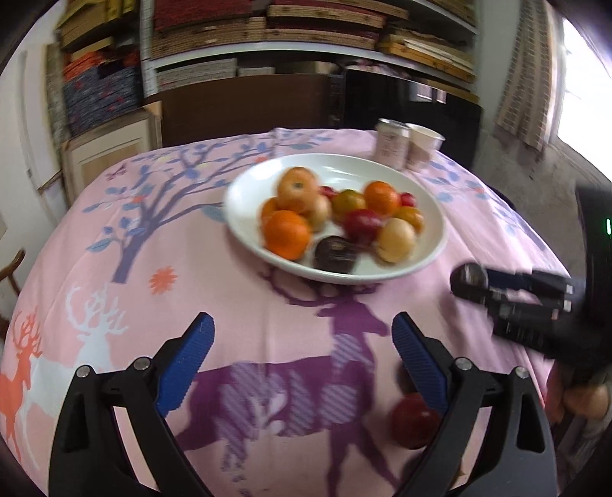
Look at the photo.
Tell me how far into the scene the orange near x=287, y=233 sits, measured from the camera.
Approximately 7.4 inches
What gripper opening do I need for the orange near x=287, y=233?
Approximately 1.6 inches
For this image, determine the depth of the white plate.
Approximately 13.7 inches
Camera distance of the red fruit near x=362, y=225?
Approximately 8.4 inches
